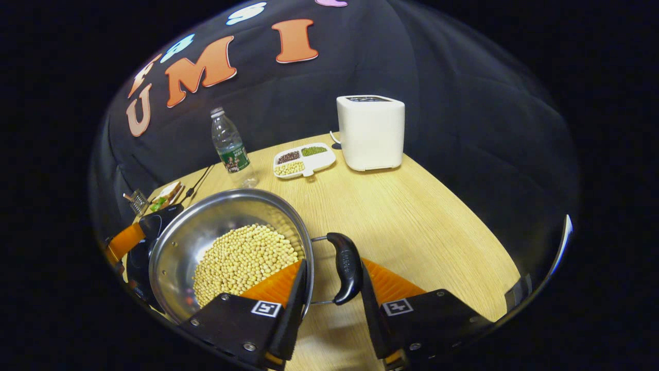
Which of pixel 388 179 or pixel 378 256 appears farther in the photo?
pixel 388 179

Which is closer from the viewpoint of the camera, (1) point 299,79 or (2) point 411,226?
(2) point 411,226

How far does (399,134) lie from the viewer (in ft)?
0.879

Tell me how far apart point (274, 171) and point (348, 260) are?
0.302 m

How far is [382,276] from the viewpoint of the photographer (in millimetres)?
102

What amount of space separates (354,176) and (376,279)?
0.815ft

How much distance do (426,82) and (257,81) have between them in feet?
2.247

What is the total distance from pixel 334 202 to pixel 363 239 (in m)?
0.092

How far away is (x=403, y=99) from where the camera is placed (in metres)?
0.555

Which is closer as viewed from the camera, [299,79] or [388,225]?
[388,225]

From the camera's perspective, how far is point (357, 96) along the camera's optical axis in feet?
1.151

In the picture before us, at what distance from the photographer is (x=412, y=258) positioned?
166 millimetres

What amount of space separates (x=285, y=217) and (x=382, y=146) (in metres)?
0.219

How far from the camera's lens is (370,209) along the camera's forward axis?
24.8cm

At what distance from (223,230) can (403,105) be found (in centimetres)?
39.4

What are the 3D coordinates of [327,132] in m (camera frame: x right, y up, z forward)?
(-0.012, 0.266, 0.640)

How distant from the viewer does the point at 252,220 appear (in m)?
0.230

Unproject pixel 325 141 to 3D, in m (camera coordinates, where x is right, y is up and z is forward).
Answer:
(-0.016, 0.178, 0.513)

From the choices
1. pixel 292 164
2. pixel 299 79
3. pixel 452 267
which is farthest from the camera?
pixel 299 79

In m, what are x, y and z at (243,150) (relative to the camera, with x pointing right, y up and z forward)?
(-0.187, 0.098, 0.313)

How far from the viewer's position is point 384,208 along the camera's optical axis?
245mm

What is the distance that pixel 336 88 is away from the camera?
0.527 meters

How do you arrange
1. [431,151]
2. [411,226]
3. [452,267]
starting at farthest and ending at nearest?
[431,151]
[411,226]
[452,267]
